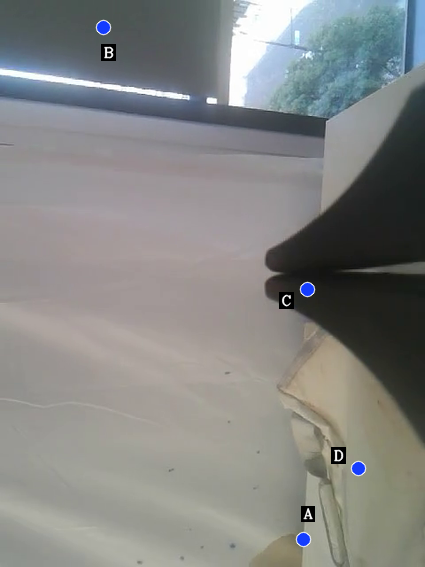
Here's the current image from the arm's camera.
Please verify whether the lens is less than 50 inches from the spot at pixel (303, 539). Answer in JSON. {"answer": true}
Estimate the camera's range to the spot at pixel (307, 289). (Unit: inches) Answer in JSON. {"answer_in": 3.7}
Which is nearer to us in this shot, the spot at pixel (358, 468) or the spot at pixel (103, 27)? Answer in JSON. {"answer": "spot at pixel (358, 468)"}
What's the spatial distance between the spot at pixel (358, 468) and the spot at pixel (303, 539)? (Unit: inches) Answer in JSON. {"answer_in": 16.8}
